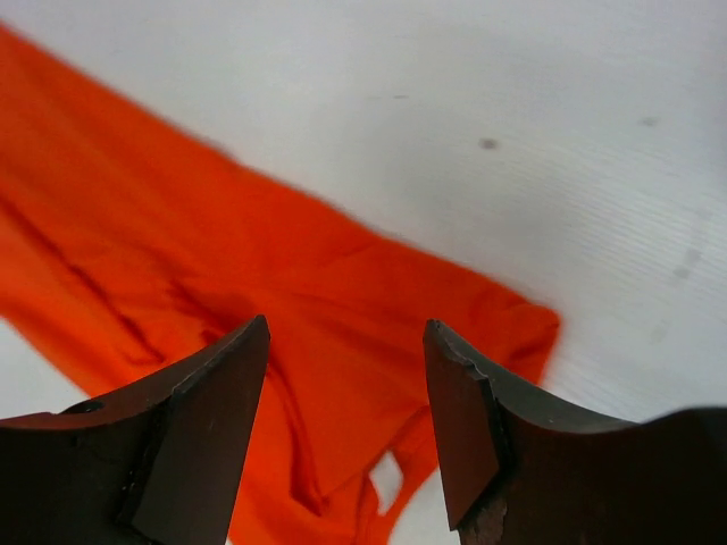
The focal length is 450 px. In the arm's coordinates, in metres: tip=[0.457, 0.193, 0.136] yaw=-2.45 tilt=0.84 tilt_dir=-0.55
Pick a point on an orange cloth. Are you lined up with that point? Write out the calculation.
Orange cloth: at (144, 244)
Spot straight below the gripper: (421, 288)
Error right in the picture ≈ -0.198 m
Error up in the picture ≈ 0.023 m
Picture right, in the arm's axes = (cos(yaw), sin(yaw)) = (cos(-2.45), sin(-2.45)) = (-0.770, -0.638)
Picture up, in the arm's axes = (-sin(yaw), cos(yaw)) = (0.638, -0.770)
Move = error right × picture right + error up × picture up = -0.198 × (-0.770, -0.638) + 0.023 × (0.638, -0.770) = (0.167, 0.109) m
Target = tip + move = (0.457, 0.193) + (0.167, 0.109) = (0.624, 0.302) m
Length of the move = √(0.167² + 0.109²) = 0.199 m
Lined up (within 0.02 m)? 0.199 ≥ 0.02, so no
